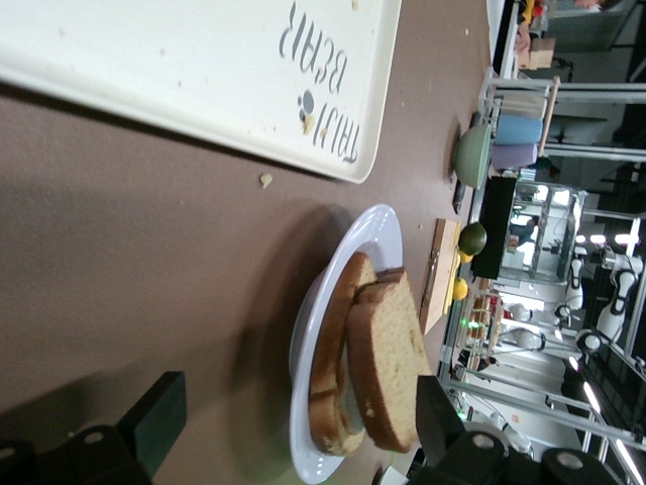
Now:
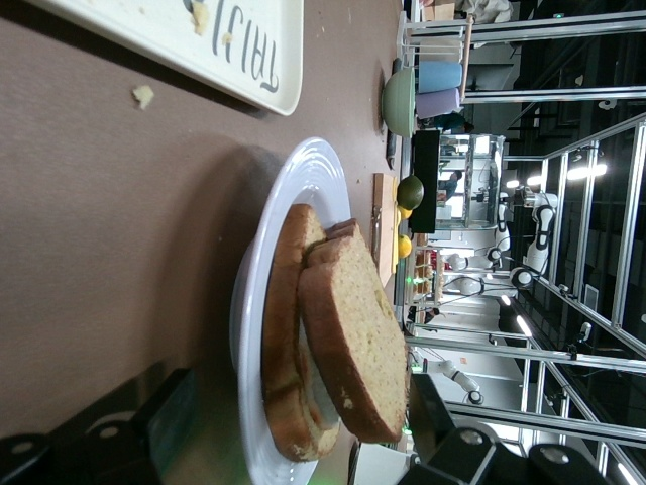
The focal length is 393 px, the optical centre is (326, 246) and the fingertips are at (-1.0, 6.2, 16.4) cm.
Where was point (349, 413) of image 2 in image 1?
[370, 421]
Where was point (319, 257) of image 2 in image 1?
[367, 297]
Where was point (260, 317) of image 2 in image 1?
[316, 335]
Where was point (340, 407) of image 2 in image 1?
[363, 414]
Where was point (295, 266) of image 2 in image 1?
[347, 300]
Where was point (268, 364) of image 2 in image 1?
[316, 372]
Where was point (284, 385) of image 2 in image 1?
[325, 390]
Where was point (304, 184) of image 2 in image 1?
[366, 238]
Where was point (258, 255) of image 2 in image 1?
[323, 289]
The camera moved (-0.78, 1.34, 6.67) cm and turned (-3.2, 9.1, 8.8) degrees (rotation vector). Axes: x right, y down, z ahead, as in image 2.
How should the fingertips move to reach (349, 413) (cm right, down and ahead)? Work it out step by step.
Match in image 1: (370, 421)
Lens distortion: small
Corrected for the turn = (370, 421) rotated by (3.2, -9.1, -8.8) degrees = (331, 390)
Parallax in y = 390 - 413 = -23 px
Pixels from centre = 390 - 246 = 144 px
Depth = (focal length * move down - pixels from centre * move ahead) / parallax = (393 * 1.34 - 144 * 6.67) / (-23) = (526.62 - 960.48) / (-23) = -433.86 / (-23) = 18.9 cm
Right of the camera = (x - centre x) * depth / focal length = (349 - 326) * 18.9 / 393 = 1.1 cm
Down from the camera = (y - centre y) * depth / focal length = (413 - 246) * 18.9 / 393 = 8.0 cm
Offset = (right, down, depth) - fingertips = (1.1, 8.0, 18.9) - (-1.0, 6.2, 16.4) = (2.1, 1.8, 2.5) cm
Would closing now pinch that exact spot? no
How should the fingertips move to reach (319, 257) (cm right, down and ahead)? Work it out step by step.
Match in image 1: (367, 297)
Lens distortion: small
Corrected for the turn = (367, 297) rotated by (3.2, -9.1, -8.8) degrees = (310, 273)
Parallax in y = 273 - 257 = 16 px
Pixels from centre = 273 - 246 = 27 px
Depth = (focal length * move down - pixels from centre * move ahead) / parallax = (393 * 1.34 - 27 * 6.67) / 16 = (526.62 - 180.09) / 16 = 346.53 / 16 = 21.7 cm
Right of the camera = (x - centre x) * depth / focal length = (319 - 326) * 21.7 / 393 = -0.4 cm
Down from the camera = (y - centre y) * depth / focal length = (257 - 246) * 21.7 / 393 = 0.6 cm
Offset = (right, down, depth) - fingertips = (-0.4, 0.6, 21.7) - (-1.0, 6.2, 16.4) = (0.6, -5.6, 5.3) cm
Would closing now pinch that exact spot? no
